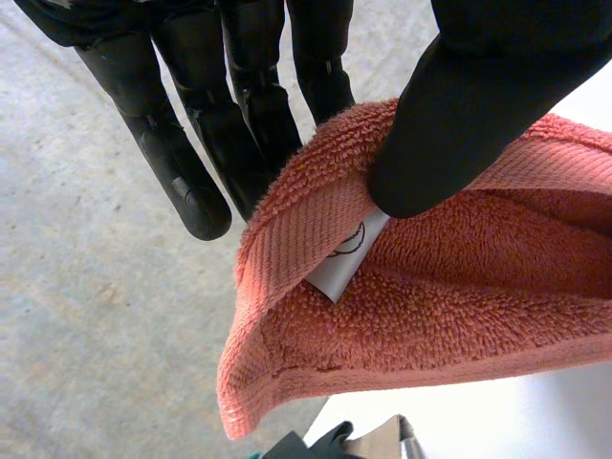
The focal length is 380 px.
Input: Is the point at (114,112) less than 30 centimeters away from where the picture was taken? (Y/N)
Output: N
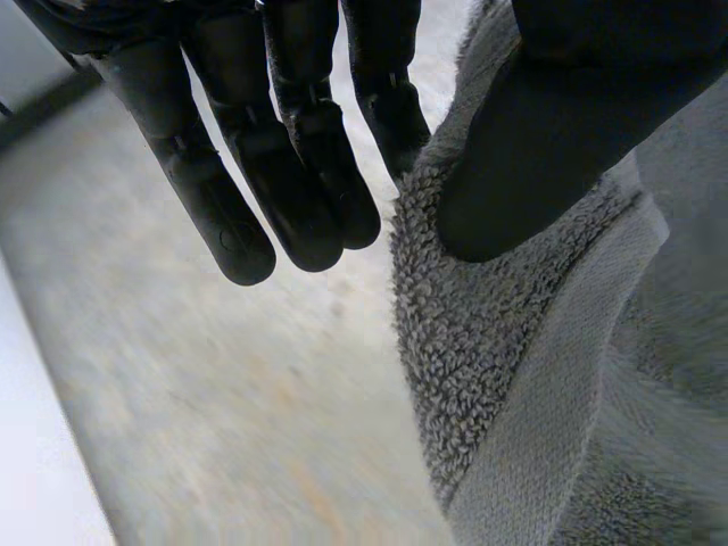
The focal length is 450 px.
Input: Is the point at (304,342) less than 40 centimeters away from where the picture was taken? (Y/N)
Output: N
